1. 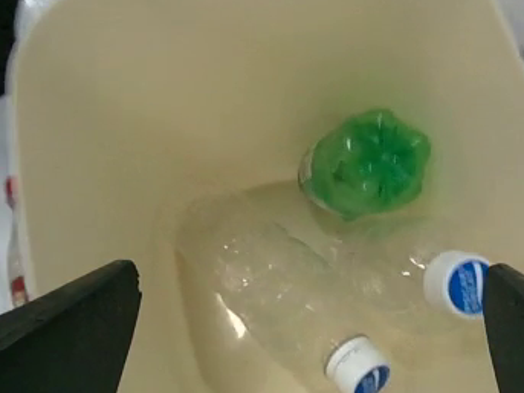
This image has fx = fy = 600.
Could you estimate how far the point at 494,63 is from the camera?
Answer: 251 millimeters
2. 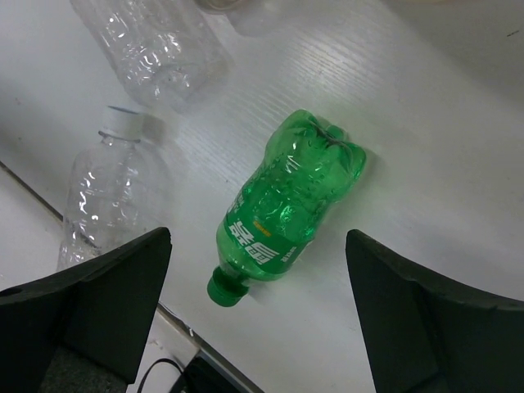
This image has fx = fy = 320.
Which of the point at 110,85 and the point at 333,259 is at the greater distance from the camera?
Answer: The point at 110,85
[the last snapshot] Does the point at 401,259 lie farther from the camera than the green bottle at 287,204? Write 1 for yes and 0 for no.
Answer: 0
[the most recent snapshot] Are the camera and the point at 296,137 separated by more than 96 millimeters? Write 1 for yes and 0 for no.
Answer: 1
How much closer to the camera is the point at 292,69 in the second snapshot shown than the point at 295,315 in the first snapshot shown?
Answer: 207 millimeters
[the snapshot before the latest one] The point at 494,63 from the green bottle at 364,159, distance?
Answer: 113 millimeters
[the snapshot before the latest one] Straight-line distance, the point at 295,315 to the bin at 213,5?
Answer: 242 millimeters
